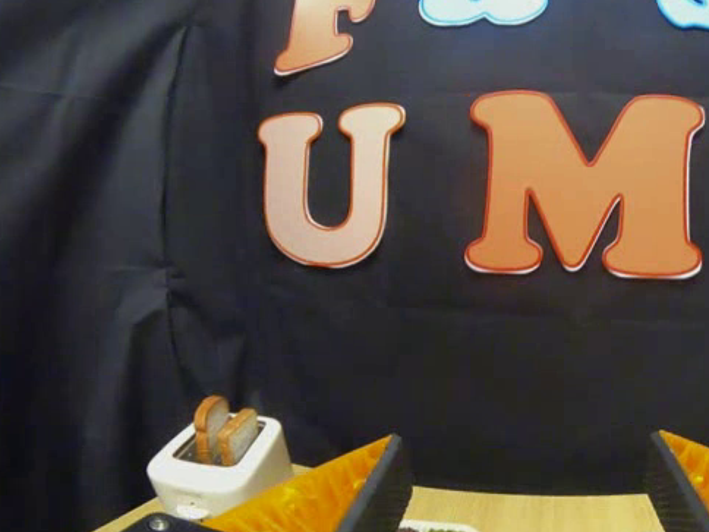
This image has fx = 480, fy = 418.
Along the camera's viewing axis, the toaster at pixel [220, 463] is 0.497 meters out.
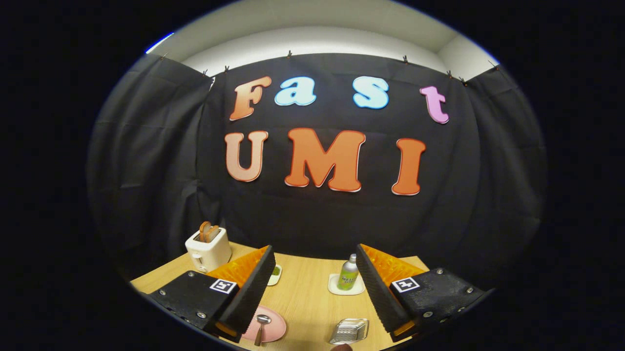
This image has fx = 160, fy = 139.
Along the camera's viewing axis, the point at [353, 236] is 0.746 meters out.
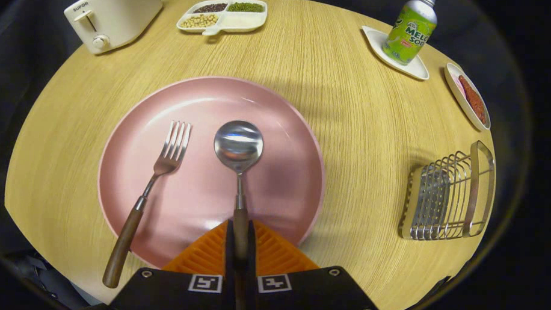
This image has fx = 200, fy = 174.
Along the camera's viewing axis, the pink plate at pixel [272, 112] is 0.189 meters out.
